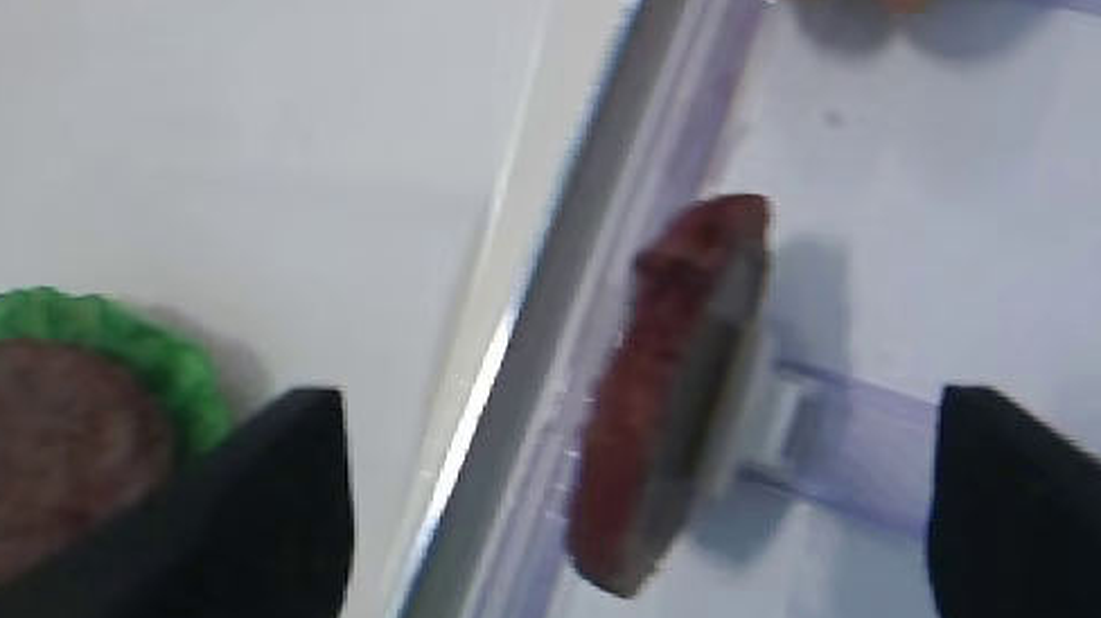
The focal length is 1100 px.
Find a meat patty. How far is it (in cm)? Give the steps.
Position in the image: (653, 402)
Endpoints: (600, 587), (722, 197)
Size in pixels = √((722 - 600)² + (587 - 197)²) = 409 px
Real size ≈ 8.1 cm
Distance from the camera = focal length · real size / size in pixels = 1100 · 8.1 / 409 = 21.8 cm
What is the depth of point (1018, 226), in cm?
28.5
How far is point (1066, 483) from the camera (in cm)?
9.5
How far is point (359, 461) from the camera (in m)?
0.307
